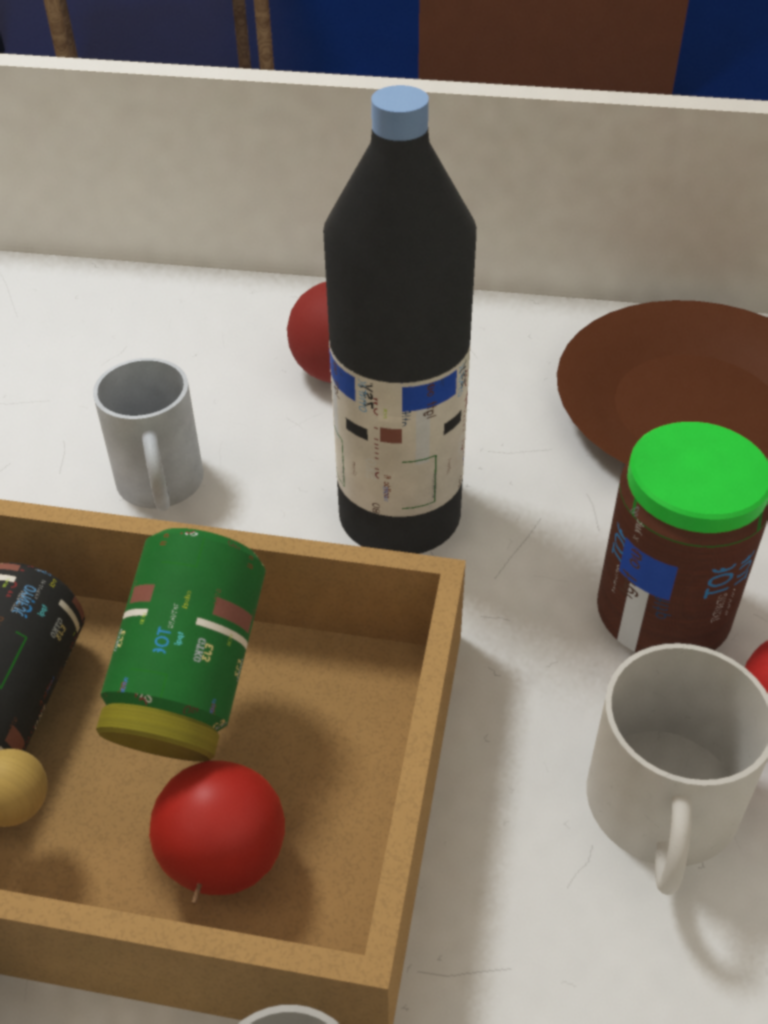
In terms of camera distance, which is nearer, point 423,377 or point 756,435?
point 423,377

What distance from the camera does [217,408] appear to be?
902mm

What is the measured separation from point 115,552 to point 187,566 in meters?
0.136

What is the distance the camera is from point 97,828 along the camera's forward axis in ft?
2.126

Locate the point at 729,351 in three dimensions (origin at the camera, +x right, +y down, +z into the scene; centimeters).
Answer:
(28.2, -13.1, 93.3)

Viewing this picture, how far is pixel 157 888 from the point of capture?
2.043ft

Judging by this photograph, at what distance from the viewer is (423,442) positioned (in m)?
0.718

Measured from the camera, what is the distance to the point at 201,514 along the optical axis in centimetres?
82.2

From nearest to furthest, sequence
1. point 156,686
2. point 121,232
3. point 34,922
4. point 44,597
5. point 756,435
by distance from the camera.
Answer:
point 34,922 < point 156,686 < point 44,597 < point 756,435 < point 121,232

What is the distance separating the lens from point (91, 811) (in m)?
0.655

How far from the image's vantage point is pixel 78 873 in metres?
0.629

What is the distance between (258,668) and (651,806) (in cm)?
25.9

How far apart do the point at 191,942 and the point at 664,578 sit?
33.1cm

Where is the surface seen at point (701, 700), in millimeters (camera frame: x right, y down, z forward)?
(182, 108, 655)

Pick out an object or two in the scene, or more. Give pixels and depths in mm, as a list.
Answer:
- bottle [400, 333]: 654 mm
- jar [683, 536]: 644 mm

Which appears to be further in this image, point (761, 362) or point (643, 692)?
point (761, 362)

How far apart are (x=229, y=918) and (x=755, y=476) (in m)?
0.380

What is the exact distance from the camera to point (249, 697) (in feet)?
2.325
